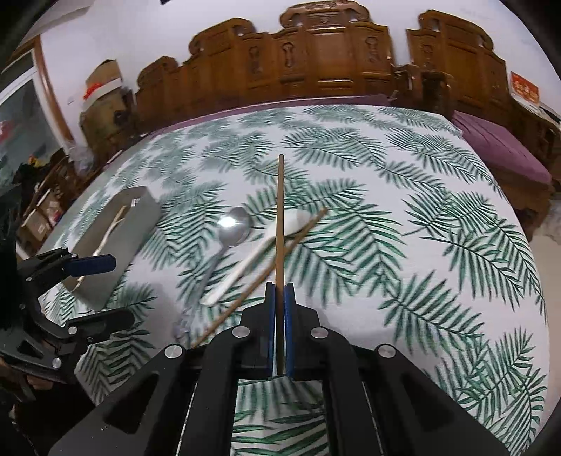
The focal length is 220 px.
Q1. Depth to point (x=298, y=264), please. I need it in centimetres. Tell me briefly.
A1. Point (x=298, y=264) sits about 20.9 centimeters away.

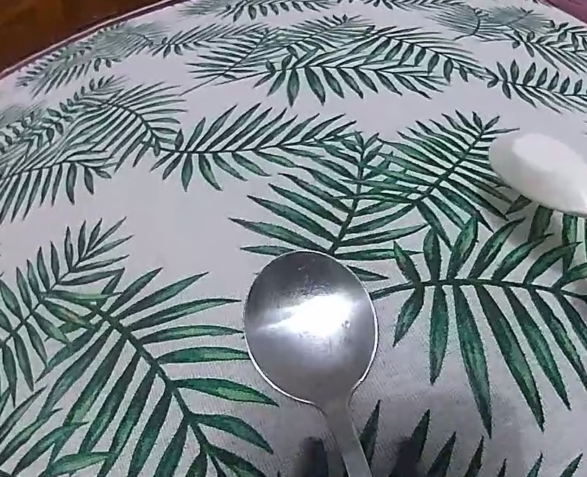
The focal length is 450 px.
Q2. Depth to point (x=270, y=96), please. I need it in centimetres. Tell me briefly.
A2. Point (x=270, y=96) sits about 27.1 centimeters away.

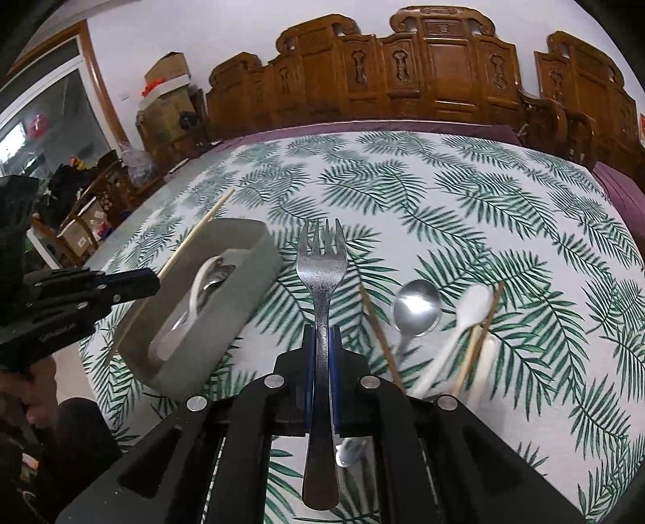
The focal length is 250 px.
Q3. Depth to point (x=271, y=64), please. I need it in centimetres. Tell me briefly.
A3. Point (x=271, y=64) sits about 112.8 centimeters away.

